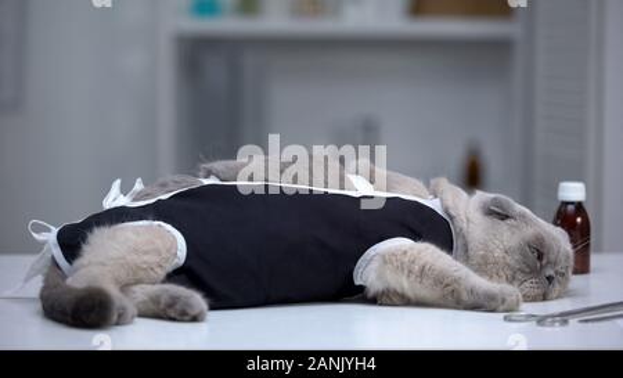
Question: Please tell me whether the brown glass bottle near <575, 223> or the shelf near <350, 29> is farther from the camera.
Answer: shelf

Question: Would the brown glass bottle near <575, 223> make it through a 0.06 ft-wide passage? Answer yes or no.
Answer: No

Question: In actual size, not how it looks in the picture, is the brown glass bottle near <575, 223> or the shelf near <350, 29> bigger?
Answer: shelf

Question: Figure out the length of the cat near <393, 277>. Report lengths in feet. Leave out the unit.
Answer: 1.7

Question: What is the Euclidean distance between the shelf near <350, 29> and the white bow near <119, 197> in feet? Leave out the unit.
Answer: 4.8

Question: How distant is the cat near <393, 277> from the post-surgery vest near <270, 240> in feet? Leave out the unit.
Answer: 0.4

